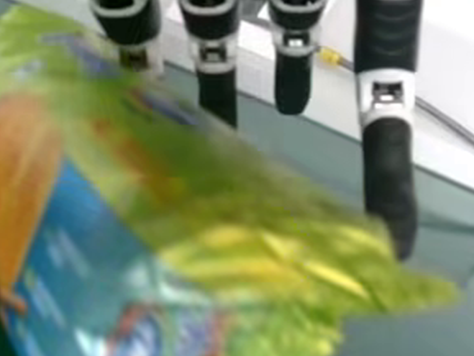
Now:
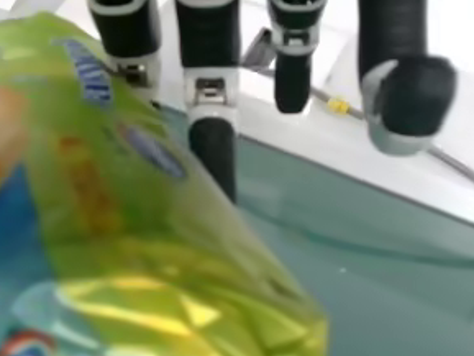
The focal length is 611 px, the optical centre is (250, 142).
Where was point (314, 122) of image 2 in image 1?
hidden
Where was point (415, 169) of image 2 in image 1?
hidden
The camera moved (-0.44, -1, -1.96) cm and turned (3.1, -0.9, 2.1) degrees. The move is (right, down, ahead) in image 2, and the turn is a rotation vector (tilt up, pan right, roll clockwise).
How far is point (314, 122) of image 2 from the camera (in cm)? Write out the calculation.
Match in image 1: hidden, so can't triangulate
Depth by eye ≈ 41.3 cm
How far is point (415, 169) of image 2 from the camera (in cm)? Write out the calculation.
Match in image 1: hidden, so can't triangulate
Depth by eye ≈ 40.0 cm
